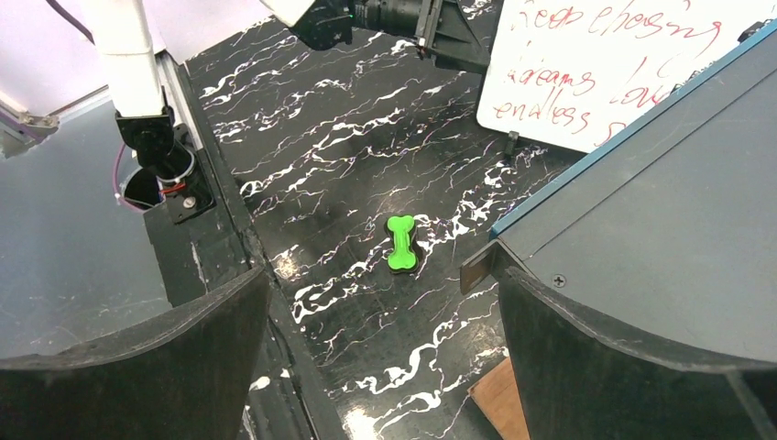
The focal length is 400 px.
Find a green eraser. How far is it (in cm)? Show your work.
Position in the image: (400, 225)
Endpoints: (401, 216), (404, 271)
Apparent size = √((404 - 401)² + (271 - 216)²) = 55 px
True size ≈ 7.3 cm
Depth = focal length · true size / apparent size = 400 · 7.3 / 55 = 53.1 cm
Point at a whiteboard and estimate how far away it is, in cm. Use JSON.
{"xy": [592, 57], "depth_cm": 47.3}
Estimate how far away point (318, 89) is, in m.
0.68
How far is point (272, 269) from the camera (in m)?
0.54
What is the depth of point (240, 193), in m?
0.61
